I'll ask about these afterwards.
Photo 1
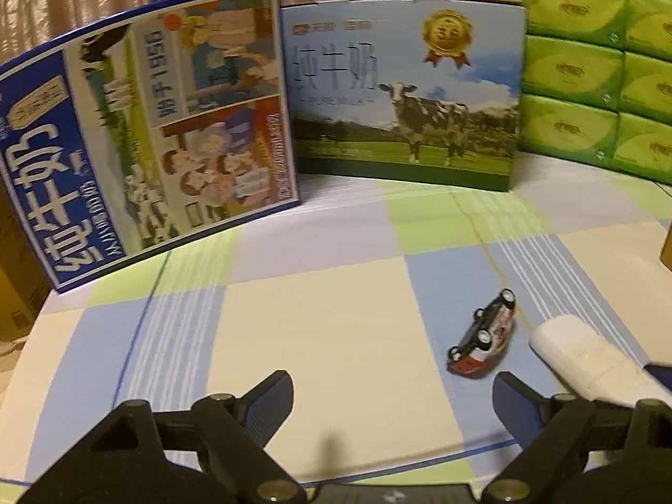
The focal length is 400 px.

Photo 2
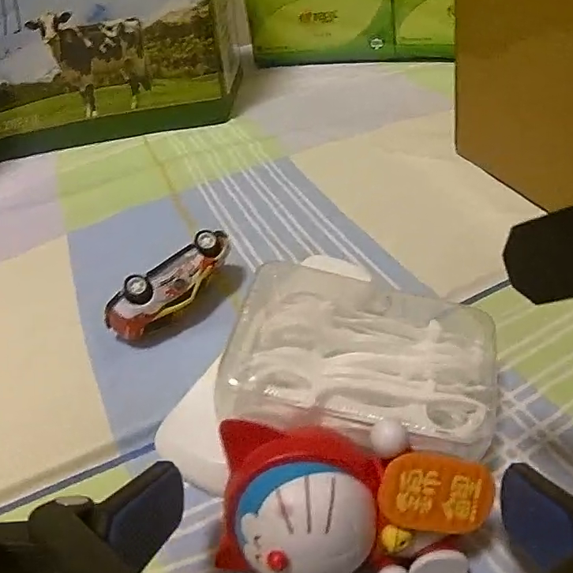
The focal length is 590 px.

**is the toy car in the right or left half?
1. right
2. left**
2

